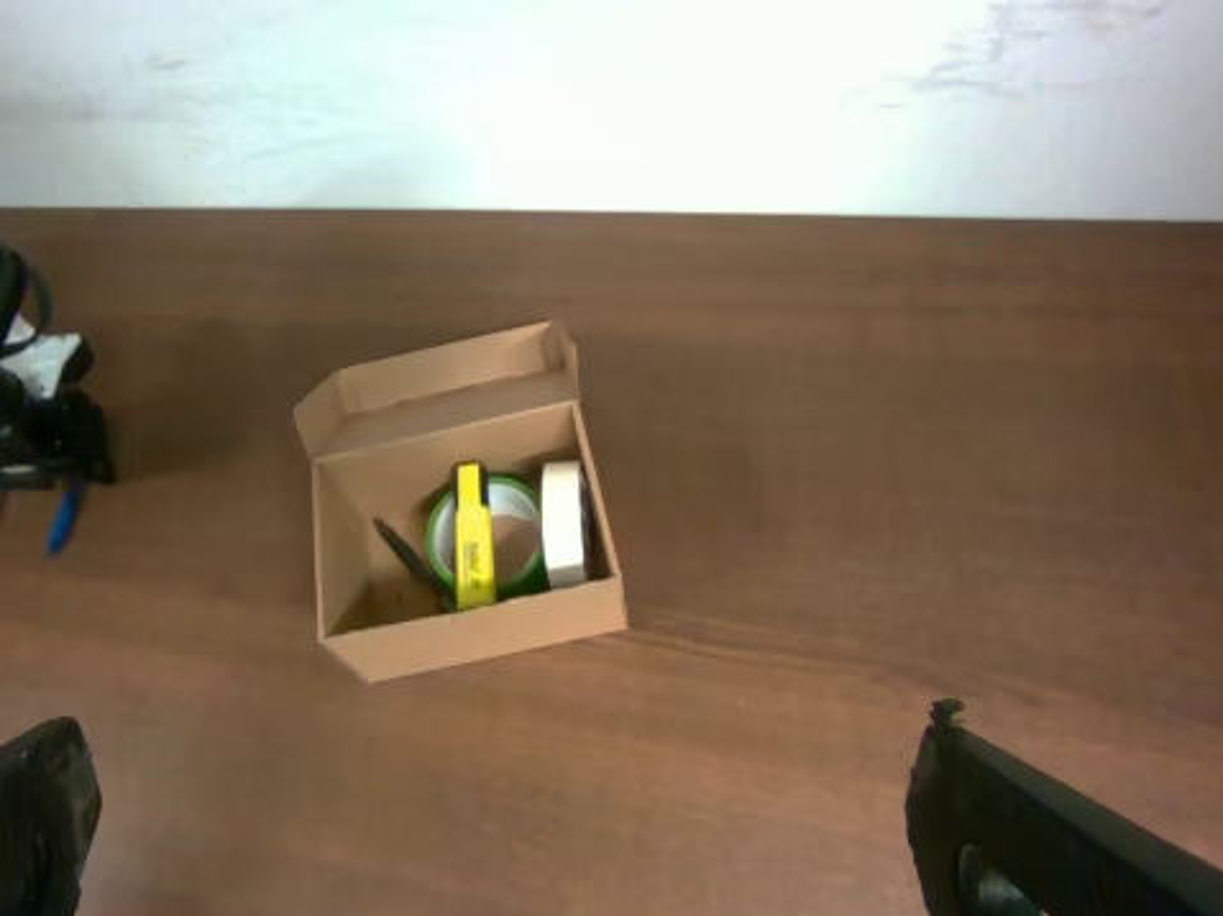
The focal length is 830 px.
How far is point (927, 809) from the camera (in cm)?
9.2
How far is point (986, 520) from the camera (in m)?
0.585
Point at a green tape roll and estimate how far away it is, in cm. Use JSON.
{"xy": [515, 500], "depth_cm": 59.7}
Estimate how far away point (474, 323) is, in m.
0.757
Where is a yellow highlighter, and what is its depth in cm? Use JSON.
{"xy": [474, 533], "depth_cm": 57.2}
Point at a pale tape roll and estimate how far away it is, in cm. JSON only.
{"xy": [559, 477], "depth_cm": 56.2}
